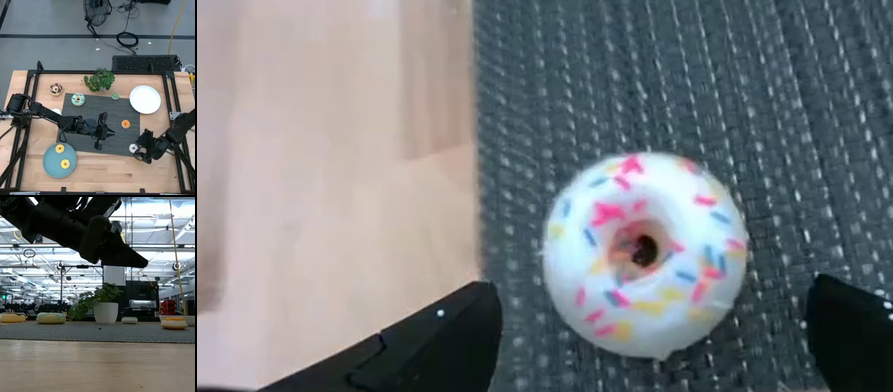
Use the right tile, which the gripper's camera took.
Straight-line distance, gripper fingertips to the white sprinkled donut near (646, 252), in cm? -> Around 1 centimetre.
